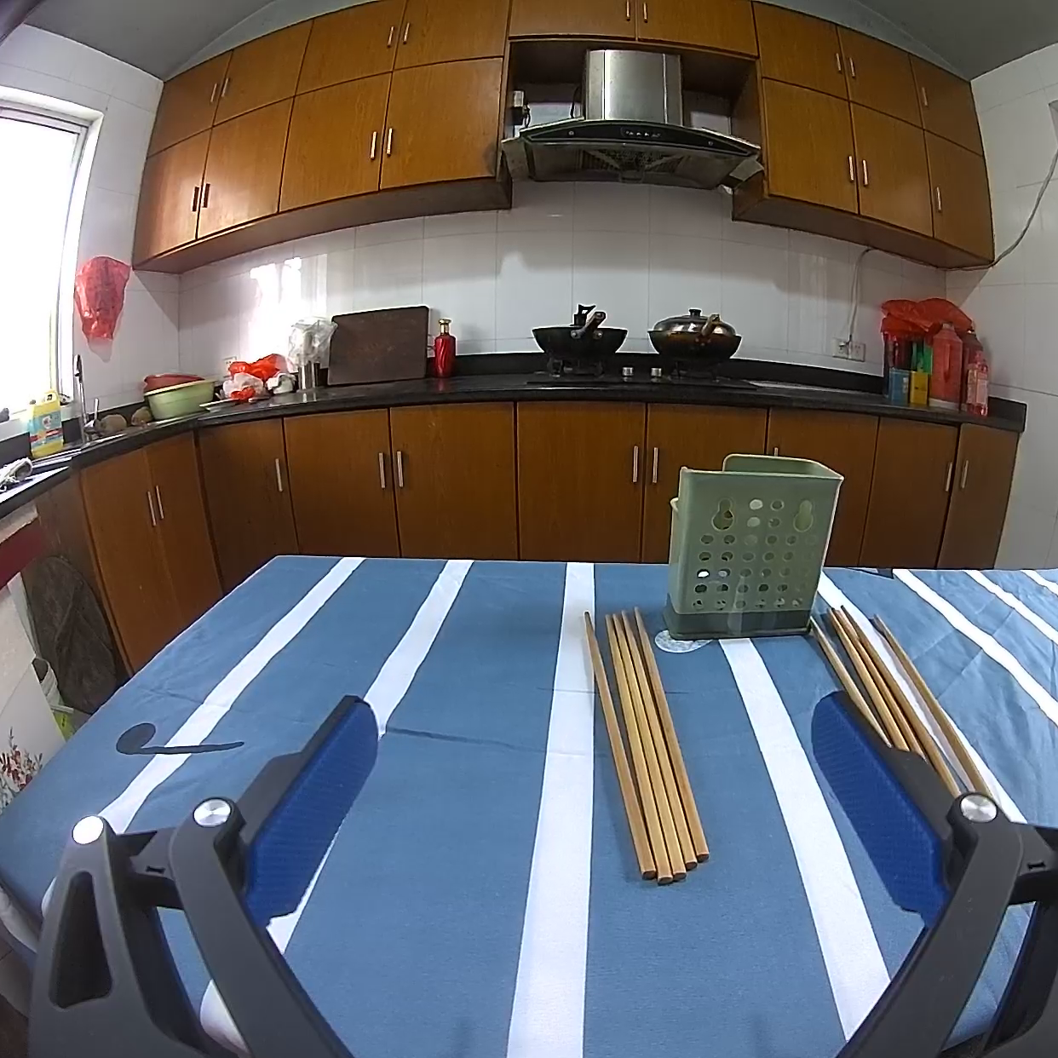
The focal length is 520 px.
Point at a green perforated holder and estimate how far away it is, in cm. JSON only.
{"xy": [753, 525], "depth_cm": 39.0}
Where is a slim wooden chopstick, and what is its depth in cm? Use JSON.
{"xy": [597, 663], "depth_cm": 38.2}
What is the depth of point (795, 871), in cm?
20.9
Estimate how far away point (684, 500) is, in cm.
38.4
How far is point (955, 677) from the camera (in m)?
0.36
